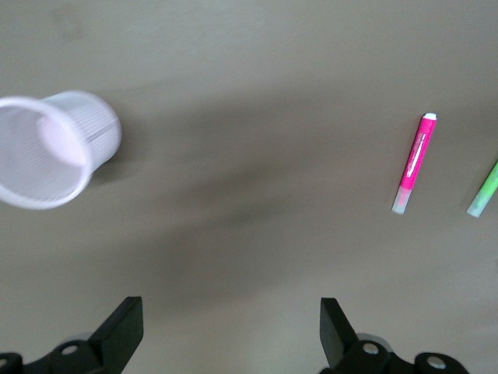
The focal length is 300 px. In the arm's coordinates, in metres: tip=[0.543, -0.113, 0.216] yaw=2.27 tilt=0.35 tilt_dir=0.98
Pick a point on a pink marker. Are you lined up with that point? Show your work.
Pink marker: pixel (414, 163)
Spot straight below the gripper: (223, 168)
Offset right in the picture ≈ 0.237 m
Offset up in the picture ≈ -0.004 m
Picture right, in the arm's axes = (cos(yaw), sin(yaw)) = (cos(2.27), sin(2.27)) = (-0.644, 0.765)
Picture up, in the arm's axes = (-sin(yaw), cos(yaw)) = (-0.765, -0.644)
Move = offset right × picture right + offset up × picture up = 0.237 × (-0.644, 0.765) + (-0.004) × (-0.765, -0.644) = (-0.150, 0.184) m
Target = tip + move = (0.543, -0.113) + (-0.150, 0.184) = (0.393, 0.071) m
Distance to move = √((-0.150)² + 0.184²) = 0.237 m
Lined up (within 0.02 m)? 0.237 ≥ 0.02, so no
